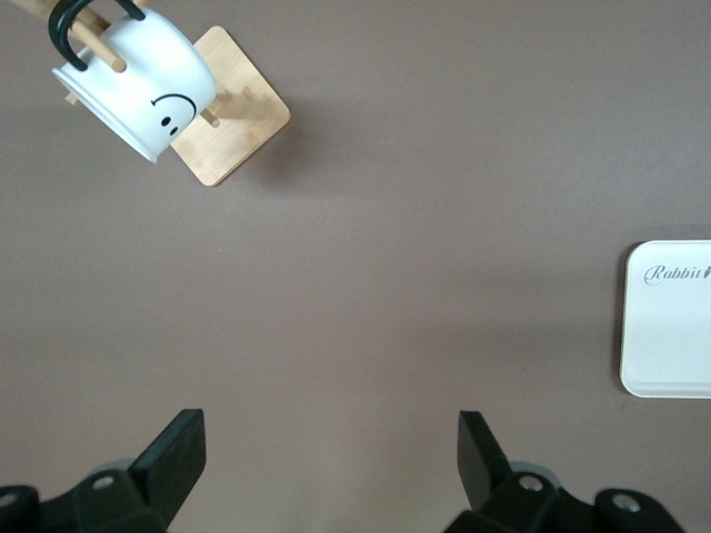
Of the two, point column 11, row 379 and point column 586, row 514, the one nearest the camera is point column 586, row 514.
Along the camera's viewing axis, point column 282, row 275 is 62.7 cm out.
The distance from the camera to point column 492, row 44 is 57.1 cm.
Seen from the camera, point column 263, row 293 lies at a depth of 63.2 cm.
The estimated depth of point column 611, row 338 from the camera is 60.4 cm.
